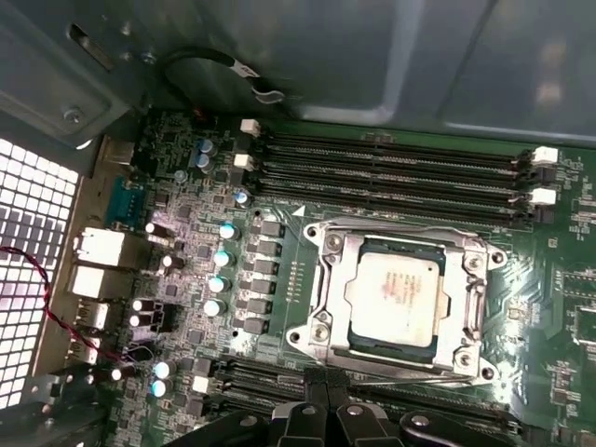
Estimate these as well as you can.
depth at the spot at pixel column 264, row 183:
0.205 m
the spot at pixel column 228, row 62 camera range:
0.170 m
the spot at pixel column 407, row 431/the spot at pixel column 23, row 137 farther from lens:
The spot at pixel column 23, row 137
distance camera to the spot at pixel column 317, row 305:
0.189 m
